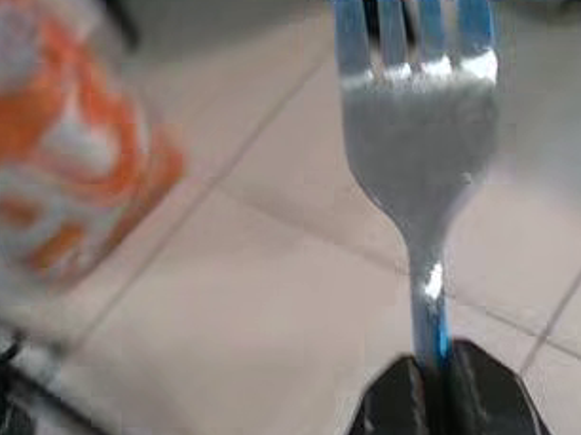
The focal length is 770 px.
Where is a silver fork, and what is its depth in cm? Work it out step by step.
Position in the image: (416, 105)
Edge pixels: (343, 103), (494, 87)
Apparent size = √((494 − 343)² + (103 − 87)²) = 152 px
Real size ≈ 2.3 cm
Depth = focal length × real size / apparent size = 770 × 2.3 / 152 = 11.7 cm
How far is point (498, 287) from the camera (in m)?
0.91
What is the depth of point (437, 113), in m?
0.12
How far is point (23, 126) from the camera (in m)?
0.88
